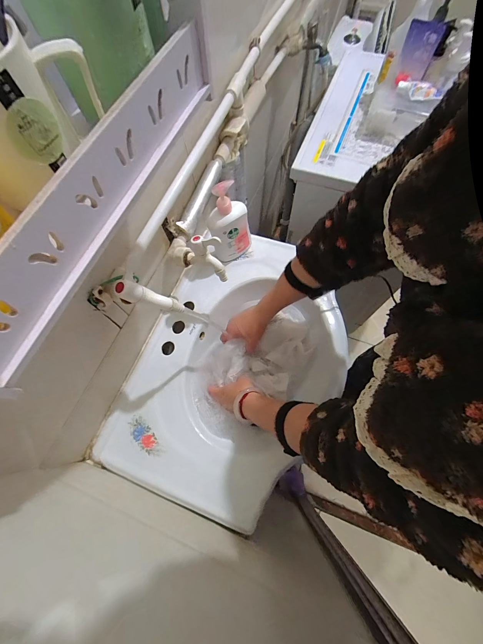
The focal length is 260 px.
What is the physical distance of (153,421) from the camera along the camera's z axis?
1.781 ft

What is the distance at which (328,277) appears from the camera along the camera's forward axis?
445 millimetres

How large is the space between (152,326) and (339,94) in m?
0.89

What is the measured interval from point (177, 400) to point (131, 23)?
533 mm

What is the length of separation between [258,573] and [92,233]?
0.46m

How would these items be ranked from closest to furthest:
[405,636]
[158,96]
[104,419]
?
1. [158,96]
2. [405,636]
3. [104,419]

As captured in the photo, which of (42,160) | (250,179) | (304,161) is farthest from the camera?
(250,179)

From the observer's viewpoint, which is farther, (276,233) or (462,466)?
(276,233)

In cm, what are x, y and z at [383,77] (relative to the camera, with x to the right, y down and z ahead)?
(38.8, -66.7, 72.3)

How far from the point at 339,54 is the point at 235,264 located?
4.937ft

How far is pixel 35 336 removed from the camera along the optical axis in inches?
7.50

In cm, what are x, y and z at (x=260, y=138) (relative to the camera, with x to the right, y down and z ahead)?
(7.0, -69.1, 99.6)

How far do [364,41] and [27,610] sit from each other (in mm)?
1873

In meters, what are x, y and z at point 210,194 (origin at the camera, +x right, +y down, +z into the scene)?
(-0.068, -0.281, 0.583)

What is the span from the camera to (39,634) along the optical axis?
0.18m

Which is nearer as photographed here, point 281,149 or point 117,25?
point 117,25

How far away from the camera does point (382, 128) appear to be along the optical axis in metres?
0.71

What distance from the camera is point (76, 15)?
0.18 m

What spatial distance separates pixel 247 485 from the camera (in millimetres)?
488

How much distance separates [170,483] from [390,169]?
1.945ft

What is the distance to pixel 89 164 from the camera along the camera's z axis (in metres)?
0.19

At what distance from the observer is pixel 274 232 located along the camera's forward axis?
1782mm

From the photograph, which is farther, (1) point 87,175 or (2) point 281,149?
(2) point 281,149
